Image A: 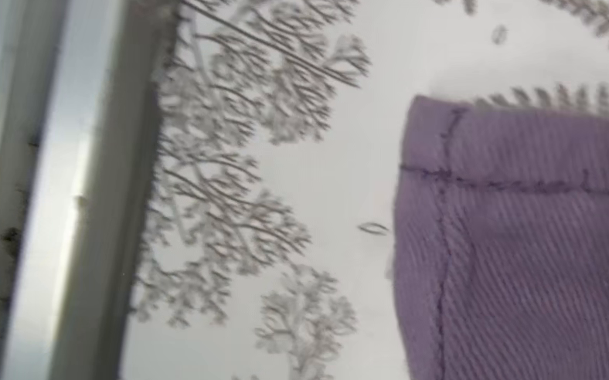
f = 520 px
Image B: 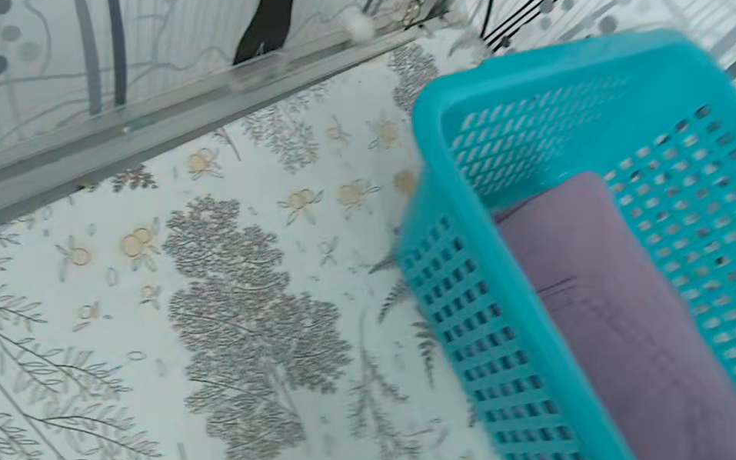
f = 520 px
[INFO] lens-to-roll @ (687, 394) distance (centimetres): 24.4
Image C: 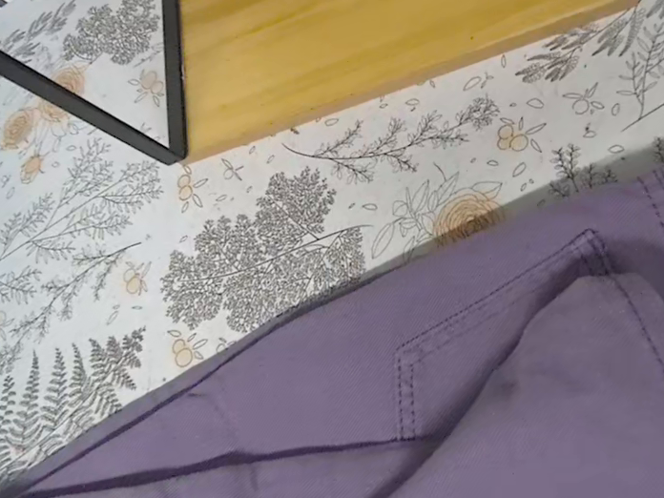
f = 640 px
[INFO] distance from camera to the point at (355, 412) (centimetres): 33.6
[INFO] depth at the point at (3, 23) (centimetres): 54.4
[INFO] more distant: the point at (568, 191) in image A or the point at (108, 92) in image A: point at (108, 92) in image A
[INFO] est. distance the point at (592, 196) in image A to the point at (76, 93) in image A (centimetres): 9.8
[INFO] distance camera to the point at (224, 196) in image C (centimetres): 40.6
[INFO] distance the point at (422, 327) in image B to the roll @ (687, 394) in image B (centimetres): 12.5
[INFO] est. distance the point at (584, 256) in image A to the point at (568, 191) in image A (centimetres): 1.1
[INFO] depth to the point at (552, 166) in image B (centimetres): 39.7
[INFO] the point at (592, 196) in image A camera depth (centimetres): 8.2
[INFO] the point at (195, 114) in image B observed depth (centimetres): 31.2
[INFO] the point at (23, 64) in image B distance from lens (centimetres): 25.0
